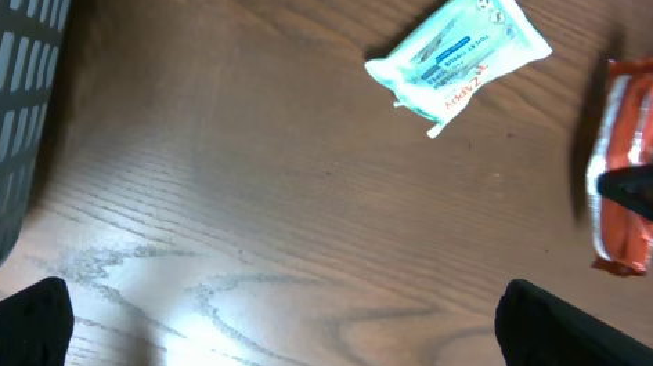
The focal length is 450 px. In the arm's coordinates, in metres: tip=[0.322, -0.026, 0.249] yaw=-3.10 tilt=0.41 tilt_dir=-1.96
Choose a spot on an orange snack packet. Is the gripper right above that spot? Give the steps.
Orange snack packet: pixel (639, 80)
Where the gripper would land: (221, 160)
Error right in the image ≈ 0.337 m
Error up in the image ≈ 0.067 m
Image right, in the arm's axes = (cos(yaw), sin(yaw)) = (cos(-3.10), sin(-3.10)) = (-0.999, -0.042)
Image up, in the arm's axes = (-sin(yaw), cos(yaw)) = (0.042, -0.999)
Move = error right · image right + error up · image up = 0.337 · (-0.999, -0.042) + 0.067 · (0.042, -0.999) = (-0.334, -0.081) m
Target = tip + move = (0.322, -0.026) + (-0.334, -0.081) = (-0.012, -0.107) m
Distance to move = √((-0.334)² + (-0.081)²) = 0.344 m
Lined up (within 0.02 m)? 0.344 ≥ 0.02, so no
